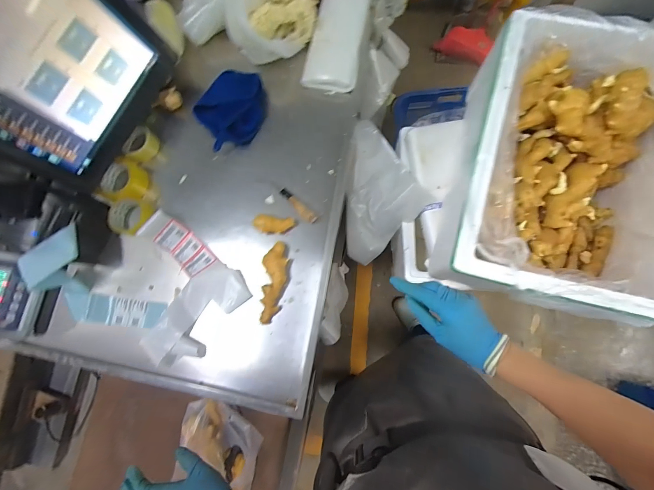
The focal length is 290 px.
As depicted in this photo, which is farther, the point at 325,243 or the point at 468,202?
the point at 325,243

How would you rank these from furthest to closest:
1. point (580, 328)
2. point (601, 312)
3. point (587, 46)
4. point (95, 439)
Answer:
point (580, 328) → point (95, 439) → point (587, 46) → point (601, 312)

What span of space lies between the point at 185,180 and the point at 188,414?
647 millimetres

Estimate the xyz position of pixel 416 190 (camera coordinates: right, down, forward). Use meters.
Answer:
(0.232, -0.142, 0.744)

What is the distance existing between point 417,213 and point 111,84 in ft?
2.559

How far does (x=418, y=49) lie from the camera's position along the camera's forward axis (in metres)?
1.572

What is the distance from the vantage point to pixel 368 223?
79.8 cm

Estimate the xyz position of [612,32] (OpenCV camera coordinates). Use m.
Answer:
(0.532, -0.397, 0.536)

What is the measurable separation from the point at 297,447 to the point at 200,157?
89.0 cm

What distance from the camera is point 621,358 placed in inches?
49.59

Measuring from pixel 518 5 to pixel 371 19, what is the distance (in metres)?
1.392

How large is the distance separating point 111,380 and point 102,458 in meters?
0.216

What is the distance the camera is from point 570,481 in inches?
11.01

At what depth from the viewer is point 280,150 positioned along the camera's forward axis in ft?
2.333

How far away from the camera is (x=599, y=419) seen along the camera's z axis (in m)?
0.316

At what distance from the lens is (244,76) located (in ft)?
2.327

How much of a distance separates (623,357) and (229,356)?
165.4cm

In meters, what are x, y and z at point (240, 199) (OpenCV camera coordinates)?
(-0.217, -0.114, 0.716)

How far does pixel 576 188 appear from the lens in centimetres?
57.7

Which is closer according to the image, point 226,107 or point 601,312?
point 601,312

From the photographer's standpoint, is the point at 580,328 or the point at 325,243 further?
the point at 580,328

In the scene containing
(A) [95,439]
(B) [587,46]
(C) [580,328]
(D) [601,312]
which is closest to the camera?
(D) [601,312]

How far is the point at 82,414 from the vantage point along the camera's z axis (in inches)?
38.23
